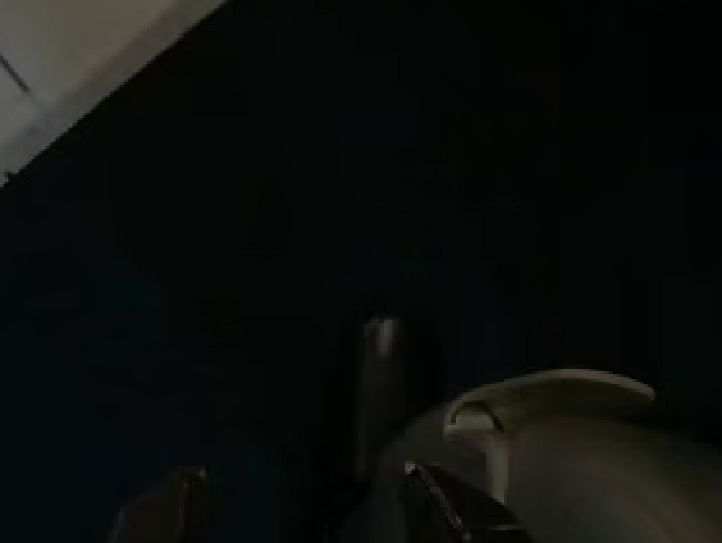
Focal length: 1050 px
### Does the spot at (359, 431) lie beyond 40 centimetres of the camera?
yes

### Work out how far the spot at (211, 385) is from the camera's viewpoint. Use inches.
~24.4 inches

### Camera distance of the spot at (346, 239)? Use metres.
~0.635 metres

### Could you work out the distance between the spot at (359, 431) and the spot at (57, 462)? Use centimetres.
~18.2 centimetres

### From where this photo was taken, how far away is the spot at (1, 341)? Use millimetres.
~602 millimetres

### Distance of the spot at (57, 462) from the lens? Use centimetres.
~60.3 centimetres

